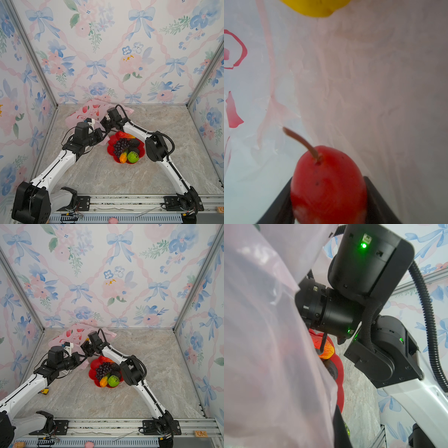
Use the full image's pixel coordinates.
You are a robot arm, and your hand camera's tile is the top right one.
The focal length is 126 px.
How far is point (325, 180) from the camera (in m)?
0.067
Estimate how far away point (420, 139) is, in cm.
8.9
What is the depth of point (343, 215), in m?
0.062
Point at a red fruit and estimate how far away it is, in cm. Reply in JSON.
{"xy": [328, 194], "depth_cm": 6.4}
